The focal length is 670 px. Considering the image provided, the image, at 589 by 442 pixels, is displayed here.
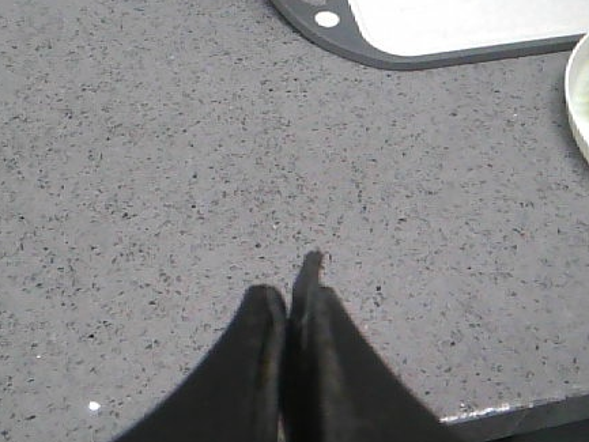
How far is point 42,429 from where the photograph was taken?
0.268 meters

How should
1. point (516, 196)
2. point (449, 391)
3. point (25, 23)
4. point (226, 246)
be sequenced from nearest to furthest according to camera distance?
point (449, 391)
point (226, 246)
point (516, 196)
point (25, 23)

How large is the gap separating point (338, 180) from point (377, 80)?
0.260ft

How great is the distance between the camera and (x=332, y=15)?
40.8 centimetres

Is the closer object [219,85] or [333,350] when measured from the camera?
[333,350]

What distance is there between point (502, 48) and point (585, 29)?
5.8 cm

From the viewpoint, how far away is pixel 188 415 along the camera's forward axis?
0.077m

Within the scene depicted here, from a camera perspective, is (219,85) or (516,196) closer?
(516,196)

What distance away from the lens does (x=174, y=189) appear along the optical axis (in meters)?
0.336

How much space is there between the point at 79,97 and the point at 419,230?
0.202 metres

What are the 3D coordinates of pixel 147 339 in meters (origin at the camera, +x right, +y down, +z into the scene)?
(-0.063, 0.050, 0.290)

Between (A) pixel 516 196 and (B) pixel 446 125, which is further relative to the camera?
(B) pixel 446 125

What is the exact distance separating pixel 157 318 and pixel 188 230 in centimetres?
4.8

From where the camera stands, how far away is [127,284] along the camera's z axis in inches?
12.00

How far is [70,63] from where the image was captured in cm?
39.0

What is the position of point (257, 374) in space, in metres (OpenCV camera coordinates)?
(-0.005, 0.020, 0.090)

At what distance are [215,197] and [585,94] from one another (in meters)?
0.214

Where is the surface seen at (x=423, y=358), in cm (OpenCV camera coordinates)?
(5.5, 5.8, 28.7)

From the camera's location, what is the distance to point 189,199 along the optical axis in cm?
33.3

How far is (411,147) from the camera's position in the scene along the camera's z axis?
35.6 centimetres

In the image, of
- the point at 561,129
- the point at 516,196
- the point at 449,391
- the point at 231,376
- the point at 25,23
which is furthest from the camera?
the point at 25,23

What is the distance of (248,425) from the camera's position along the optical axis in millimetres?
75

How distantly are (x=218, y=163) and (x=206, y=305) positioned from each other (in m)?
0.082
